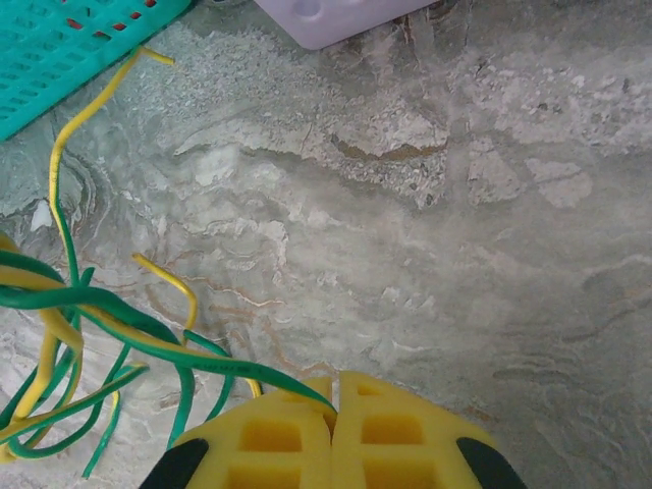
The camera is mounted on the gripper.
Prompt: Need the farther of point column 315, row 382 and point column 400, row 288 from the camera.
Response: Comparing point column 315, row 382 with point column 400, row 288, the object at greater depth is point column 400, row 288.

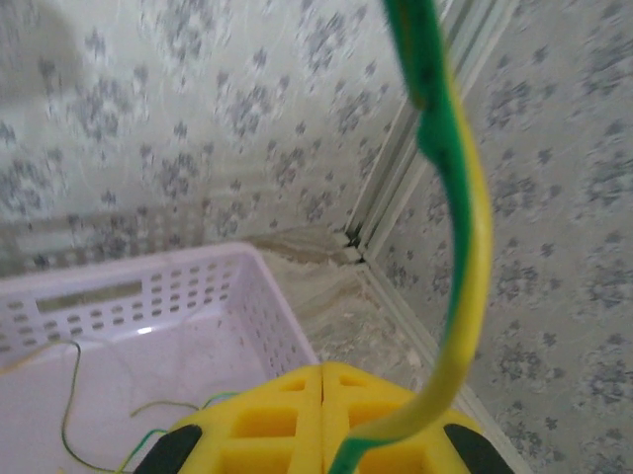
Prompt: Need the farther of point column 289, row 432 and point column 220, row 27 from the camera.
Response: Comparing point column 289, row 432 with point column 220, row 27, the object at greater depth is point column 220, row 27.

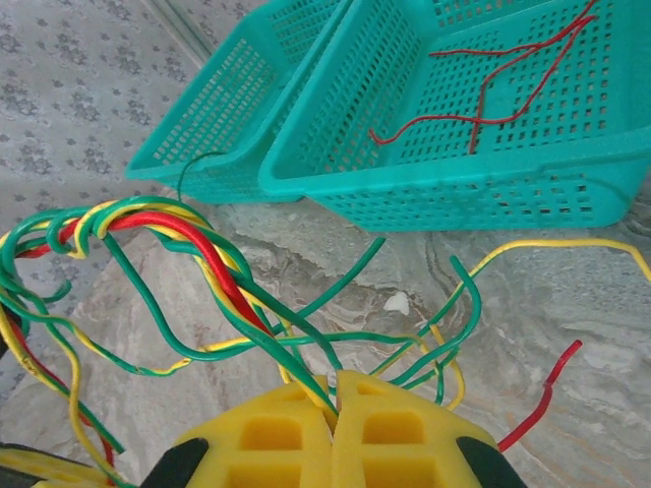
Prompt: Need the farther of point column 287, row 451 and point column 504, row 314 from the camera.
Response: Comparing point column 287, row 451 with point column 504, row 314, the object at greater depth is point column 504, row 314.

